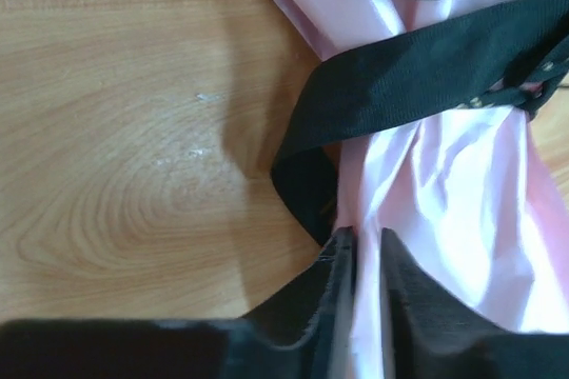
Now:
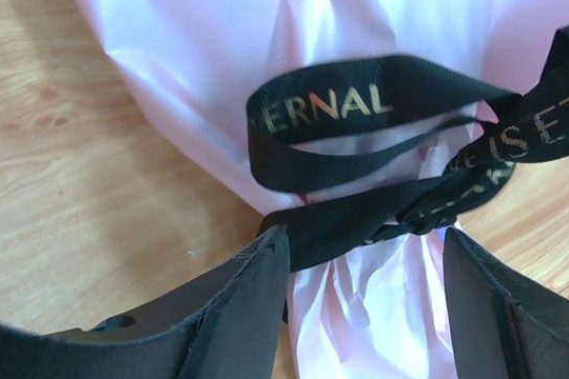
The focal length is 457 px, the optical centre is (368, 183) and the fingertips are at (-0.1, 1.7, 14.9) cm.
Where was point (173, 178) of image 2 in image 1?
out of view
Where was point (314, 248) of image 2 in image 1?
[407, 102]
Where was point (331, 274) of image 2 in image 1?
[413, 144]
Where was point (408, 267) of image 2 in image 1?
[495, 156]
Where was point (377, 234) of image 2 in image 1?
[486, 95]
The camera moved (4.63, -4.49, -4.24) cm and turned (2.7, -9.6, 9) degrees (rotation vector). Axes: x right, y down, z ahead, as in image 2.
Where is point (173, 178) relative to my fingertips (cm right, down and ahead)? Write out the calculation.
Same point in image 1: out of view, so can't triangulate
Estimated depth ≈ 19.8 cm
Right of the camera = (x − centre x) × depth / focal length = (173 − 368) × 19.8 / 457 = -8.4 cm
Down from the camera = (y − centre y) × depth / focal length = (178 − 183) × 19.8 / 457 = -0.2 cm
Offset = (right, down, depth) − fingertips = (-8.4, -0.2, 19.8) − (-0.1, 1.7, 14.9) = (-8.3, -1.9, 4.9) cm
Is that point where the fingertips would close? no
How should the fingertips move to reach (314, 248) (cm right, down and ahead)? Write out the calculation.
Same point in image 1: (407, 102)
Lens distortion: small
With the camera's turn undone = (407, 102) rotated by (-2.7, 9.6, -9) degrees = (473, 111)
Parallax in x = 473 − 314 = 159 px
Pixels from centre = 473 − 368 = 105 px
Depth = (focal length × move right − pixels from centre × move ahead) / parallax = (457 × 4.63 − 105 × (-4.24)) / 159 = (2115.91 − (-445.2)) / 159 = 2561.11 / 159 = 16.1 cm
Right of the camera = (x − centre x) × depth / focal length = (314 − 368) × 16.1 / 457 = -1.9 cm
Down from the camera = (y − centre y) × depth / focal length = (248 − 183) × 16.1 / 457 = 2.3 cm
Offset = (right, down, depth) − fingertips = (-1.9, 2.3, 16.1) − (-0.1, 1.7, 14.9) = (-1.8, 0.6, 1.2) cm
Is that point where the fingertips would close? maybe
